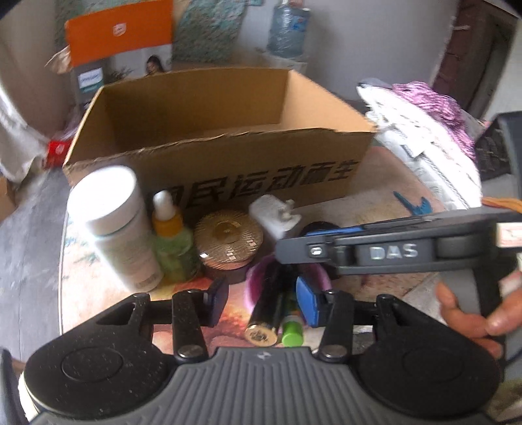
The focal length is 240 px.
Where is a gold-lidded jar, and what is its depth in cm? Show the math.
Position in the image: (228, 242)
Edge pixels: (196, 248), (262, 230)
Span in the image = √((262 − 196)² + (248 − 230)²) = 68 px
Actual span ≈ 5.8 cm
Depth = focal length × actual span / span in the image = 240 × 5.8 / 68 = 20.5 cm
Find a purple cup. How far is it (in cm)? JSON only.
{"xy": [253, 288], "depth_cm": 19.6}
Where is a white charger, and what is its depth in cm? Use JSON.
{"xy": [274, 219], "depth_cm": 21.6}
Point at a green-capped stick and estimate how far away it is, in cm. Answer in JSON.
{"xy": [291, 333], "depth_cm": 15.2}
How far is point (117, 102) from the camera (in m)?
0.281
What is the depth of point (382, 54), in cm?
164.6
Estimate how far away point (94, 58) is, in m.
0.607
